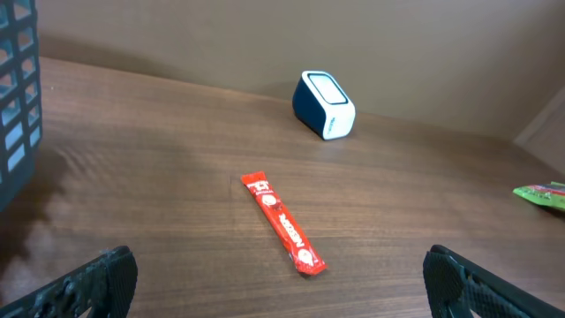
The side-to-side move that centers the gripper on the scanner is 8cm right.
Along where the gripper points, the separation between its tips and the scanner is 44cm.
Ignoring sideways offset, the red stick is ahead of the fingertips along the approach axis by 18cm.
